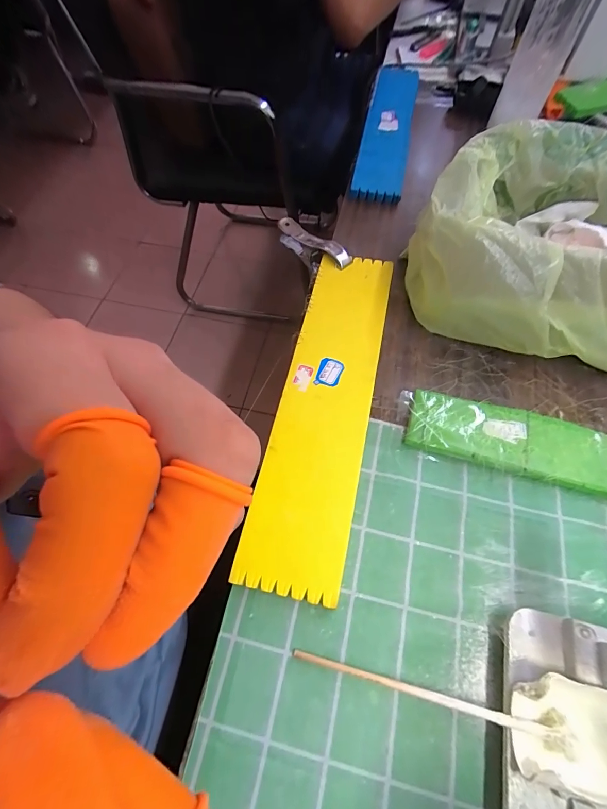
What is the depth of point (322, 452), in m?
0.333
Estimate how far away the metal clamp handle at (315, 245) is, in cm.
43.9
